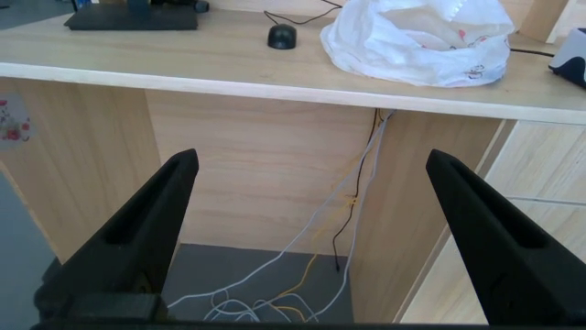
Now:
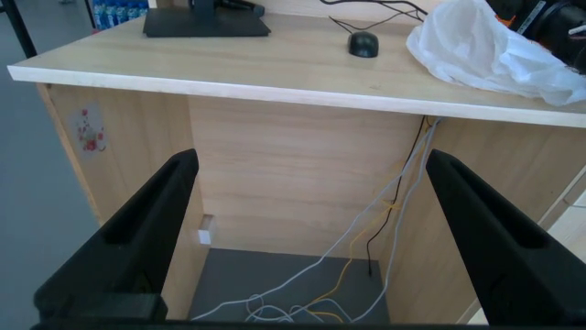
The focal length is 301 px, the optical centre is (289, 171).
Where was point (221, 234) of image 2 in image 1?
[189, 229]
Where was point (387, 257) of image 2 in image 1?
[348, 252]
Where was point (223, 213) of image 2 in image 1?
[190, 207]
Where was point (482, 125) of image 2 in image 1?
[419, 118]
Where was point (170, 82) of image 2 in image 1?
[66, 72]
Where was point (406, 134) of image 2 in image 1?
[361, 128]
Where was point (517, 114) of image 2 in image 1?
[405, 101]
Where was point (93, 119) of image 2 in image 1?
[15, 109]
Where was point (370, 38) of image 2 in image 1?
[289, 30]
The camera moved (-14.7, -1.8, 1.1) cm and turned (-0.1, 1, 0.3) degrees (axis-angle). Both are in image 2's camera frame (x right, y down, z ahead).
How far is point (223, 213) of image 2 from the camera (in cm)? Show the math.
In image 1: (190, 207)
Lens distortion: small
Without the rotation = (190, 207) rotated by (0.1, -1, -0.3) degrees = (184, 207)
Shift in x = 184 - 223 = -39 px
Pixels from centre = 184 - 289 = -105 px
Depth = (focal length × move right - pixels from centre × move ahead) / shift = (301 × (-14.7) - (-105) × 1.1) / (-39) = (-4424.7 - (-115.5)) / (-39) = -4309.2 / (-39) = 110.5 cm
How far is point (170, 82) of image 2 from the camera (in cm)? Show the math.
In image 1: (66, 72)
Lens distortion: small
Without the rotation = (66, 72) rotated by (0.1, -1, -0.3) degrees = (57, 71)
Shift in x = 57 - 170 = -113 px
Pixels from centre = 57 - 289 = -232 px
Depth = (focal length × move right - pixels from centre × move ahead) / shift = (301 × (-14.7) - (-232) × 1.1) / (-113) = (-4424.7 - (-255.2)) / (-113) = -4169.5 / (-113) = 36.9 cm
